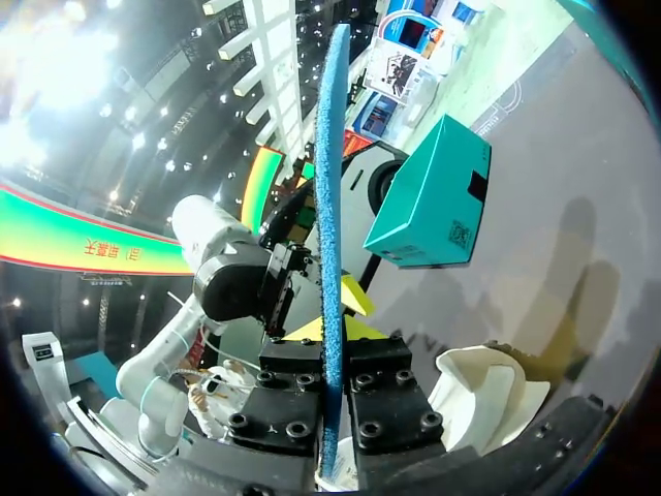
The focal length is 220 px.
The distance between the lens and the point at x=478, y=193 is 0.4 m.
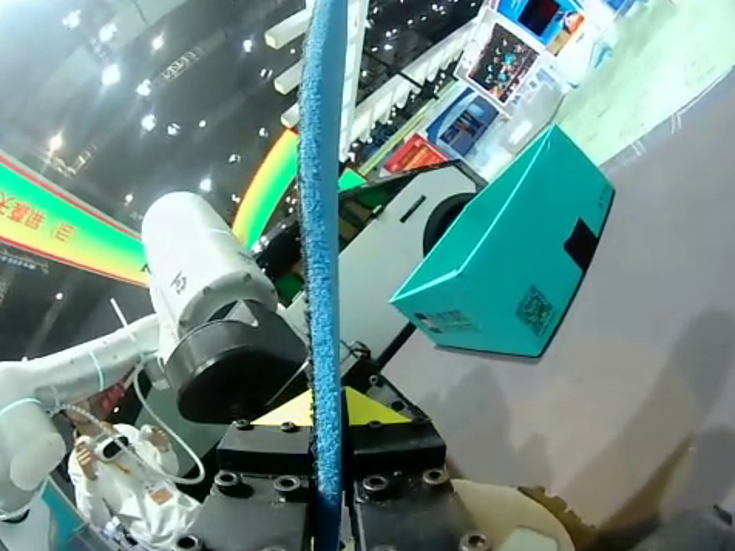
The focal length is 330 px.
The distance between the lens and the point at x=156, y=54 is 3.7 m.
